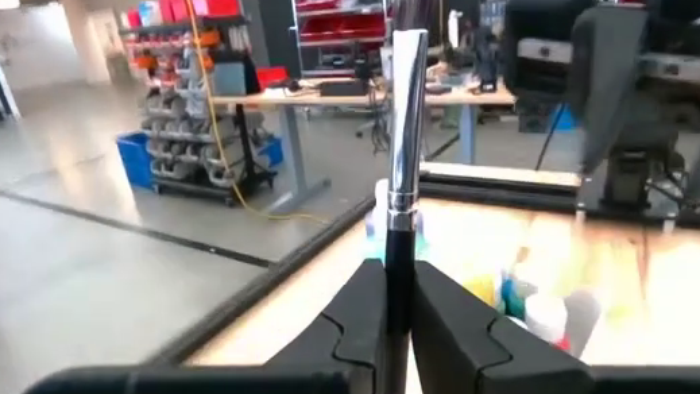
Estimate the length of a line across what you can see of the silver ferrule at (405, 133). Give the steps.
True size: about 4.1 cm
Edges: (401, 230), (410, 31)
Size in pixels = sqrt((410 - 401)^2 + (230 - 31)^2) = 199 px
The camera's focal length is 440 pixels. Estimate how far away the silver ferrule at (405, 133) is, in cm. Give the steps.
Distance = focal length * true size / size in pixels = 440 * 4.1 / 199 = 9.1 cm
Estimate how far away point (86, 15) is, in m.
4.93
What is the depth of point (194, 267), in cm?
233.5
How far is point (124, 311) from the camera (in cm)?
201.8
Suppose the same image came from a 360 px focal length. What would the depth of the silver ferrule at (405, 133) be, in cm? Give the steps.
Distance = focal length * true size / size in pixels = 360 * 4.1 / 199 = 7.4 cm
